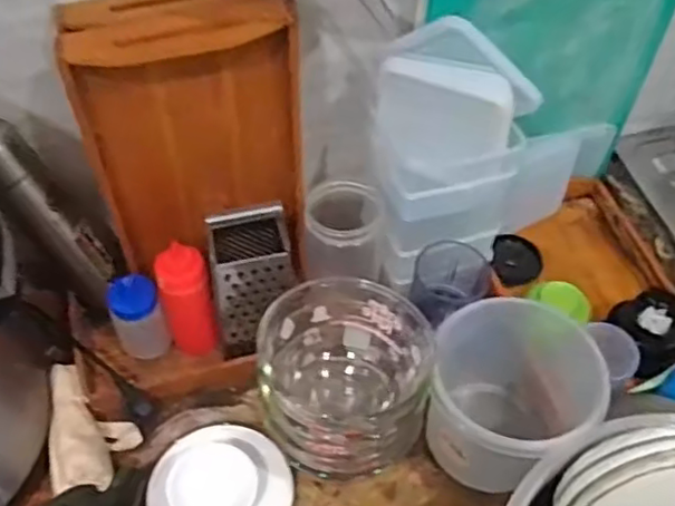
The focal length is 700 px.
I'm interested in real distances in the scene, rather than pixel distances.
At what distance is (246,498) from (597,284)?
53.4cm

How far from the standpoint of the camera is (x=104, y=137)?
0.702m

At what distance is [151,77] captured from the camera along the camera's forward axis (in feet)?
2.217

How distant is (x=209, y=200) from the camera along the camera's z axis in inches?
32.70

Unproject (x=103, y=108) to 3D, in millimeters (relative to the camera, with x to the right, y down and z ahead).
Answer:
(-231, -138, 676)

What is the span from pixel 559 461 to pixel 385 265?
0.304 m

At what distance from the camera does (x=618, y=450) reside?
0.669 m

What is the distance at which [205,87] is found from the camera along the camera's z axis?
716mm

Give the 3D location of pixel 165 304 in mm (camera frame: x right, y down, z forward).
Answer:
(-209, 64, 820)

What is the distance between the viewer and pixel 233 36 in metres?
0.648

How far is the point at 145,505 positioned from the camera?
75.9 centimetres

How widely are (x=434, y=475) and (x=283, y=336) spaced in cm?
24.5

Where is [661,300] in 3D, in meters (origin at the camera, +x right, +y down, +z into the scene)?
(0.376, 0.060, 0.864)

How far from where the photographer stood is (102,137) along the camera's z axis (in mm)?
700

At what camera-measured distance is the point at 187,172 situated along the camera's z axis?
78.7 cm
